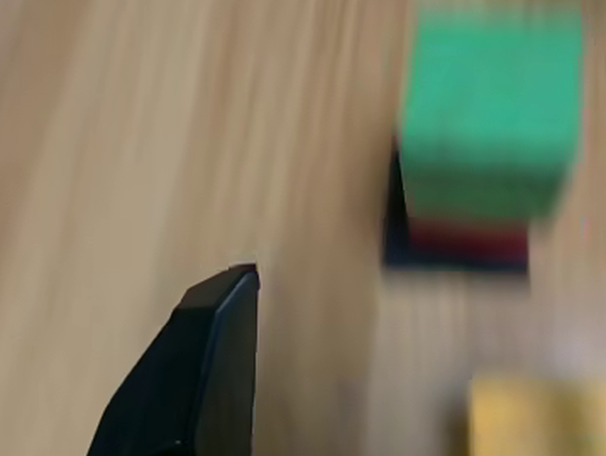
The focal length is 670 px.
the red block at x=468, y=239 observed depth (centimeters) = 22.1
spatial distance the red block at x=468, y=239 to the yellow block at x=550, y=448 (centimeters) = 8.3
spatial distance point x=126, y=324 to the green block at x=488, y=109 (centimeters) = 14.4
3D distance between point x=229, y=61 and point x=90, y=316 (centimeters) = 11.4
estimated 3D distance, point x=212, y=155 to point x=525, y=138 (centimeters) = 13.7
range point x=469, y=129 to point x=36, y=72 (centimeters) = 20.1
